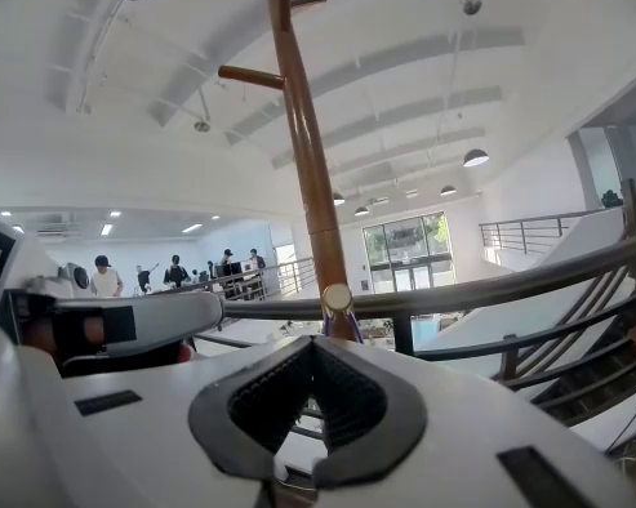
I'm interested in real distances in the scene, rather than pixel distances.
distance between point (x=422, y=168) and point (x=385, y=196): 144.5 cm
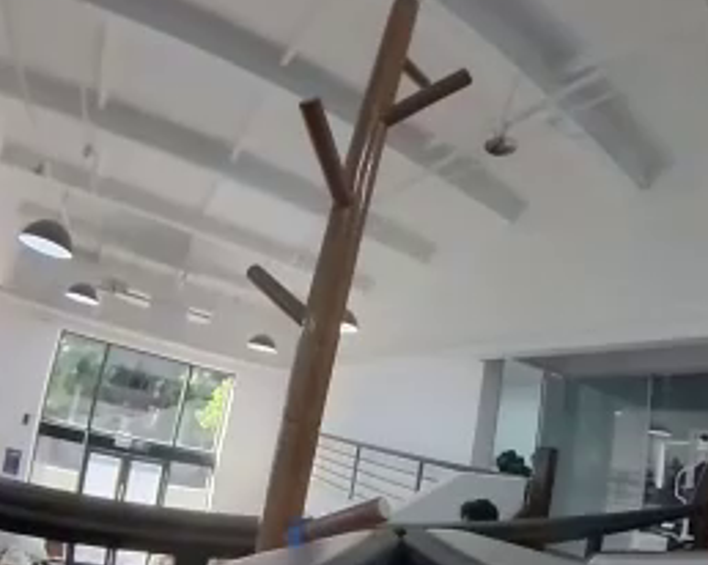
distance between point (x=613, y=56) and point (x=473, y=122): 129.3 cm
